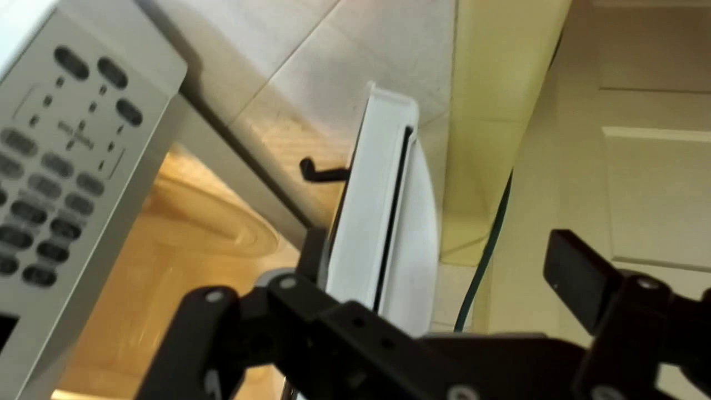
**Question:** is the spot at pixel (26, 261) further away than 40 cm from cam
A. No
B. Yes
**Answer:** A

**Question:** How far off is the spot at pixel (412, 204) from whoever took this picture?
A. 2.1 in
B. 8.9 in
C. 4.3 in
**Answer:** B

